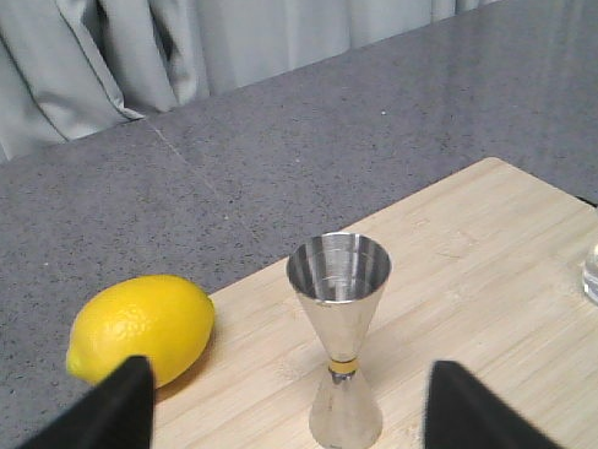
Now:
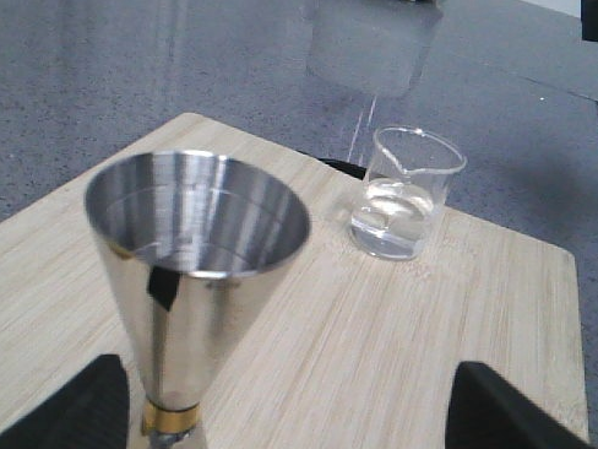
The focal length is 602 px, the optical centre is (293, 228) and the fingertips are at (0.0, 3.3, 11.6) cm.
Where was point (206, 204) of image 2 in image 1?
[350, 259]
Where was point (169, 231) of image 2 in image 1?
[335, 271]
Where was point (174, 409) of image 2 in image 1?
[337, 360]
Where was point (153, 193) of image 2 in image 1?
[325, 254]
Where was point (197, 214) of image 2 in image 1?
[349, 263]
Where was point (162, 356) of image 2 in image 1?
[324, 334]
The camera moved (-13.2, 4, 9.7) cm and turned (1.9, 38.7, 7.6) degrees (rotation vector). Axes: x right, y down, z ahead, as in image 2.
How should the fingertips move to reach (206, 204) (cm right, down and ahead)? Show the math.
Same point in image 1: (350, 259)
Lens distortion: small
With the camera's turn undone = (350, 259) rotated by (-1.9, -38.7, -7.6) degrees = (-95, 310)
Shift in x = -95 - 206 = -301 px
Pixels from centre = -95 - 293 = -388 px
Depth = (focal length * move right - pixels from centre * move ahead) / shift = (602 * (-13.2) - (-388) * 9.7) / (-301) = (-7946.4 - (-3763.6)) / (-301) = -4182.8 / (-301) = 13.9 cm
Right of the camera = (x - centre x) * depth / focal length = (206 - 293) * 13.9 / 602 = -2.0 cm
Down from the camera = (y - centre y) * depth / focal length = (204 - 228) * 13.9 / 602 = -0.6 cm
Offset = (right, down, depth) - fingertips = (-2.0, -0.6, 13.9) - (0.0, 3.3, 11.6) = (-2.0, -3.9, 2.3) cm
If I closed now, would that point be between the fingertips? no
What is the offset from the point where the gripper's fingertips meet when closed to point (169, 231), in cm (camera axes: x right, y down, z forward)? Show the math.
Same point in image 1: (335, 271)
Lens distortion: small
With the camera's turn undone = (335, 271) rotated by (-1.9, -38.7, -7.6) degrees = (-114, 328)
Shift in x = -114 - 169 = -283 px
Pixels from centre = -114 - 293 = -407 px
Depth = (focal length * move right - pixels from centre * move ahead) / shift = (602 * (-13.2) - (-407) * 9.7) / (-283) = (-7946.4 - (-3947.9)) / (-283) = -3998.5 / (-283) = 14.1 cm
Right of the camera = (x - centre x) * depth / focal length = (169 - 293) * 14.1 / 602 = -2.9 cm
Down from the camera = (y - centre y) * depth / focal length = (231 - 228) * 14.1 / 602 = 0.1 cm
Offset = (right, down, depth) - fingertips = (-2.9, 0.1, 14.1) - (0.0, 3.3, 11.6) = (-2.9, -3.2, 2.5) cm
If I closed now, would that point be between the fingertips? no
